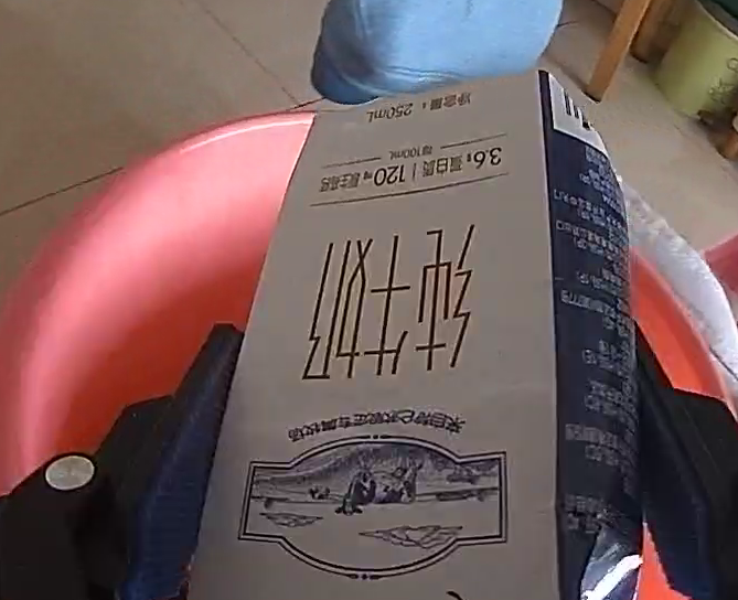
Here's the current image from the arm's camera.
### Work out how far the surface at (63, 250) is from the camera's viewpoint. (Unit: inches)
6.4 inches

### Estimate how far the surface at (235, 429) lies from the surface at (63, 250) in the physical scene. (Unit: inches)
3.6 inches

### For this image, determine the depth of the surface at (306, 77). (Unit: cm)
107.4 centimeters

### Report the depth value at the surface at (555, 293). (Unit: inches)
3.9 inches

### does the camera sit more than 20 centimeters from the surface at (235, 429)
no

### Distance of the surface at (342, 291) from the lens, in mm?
110 millimeters

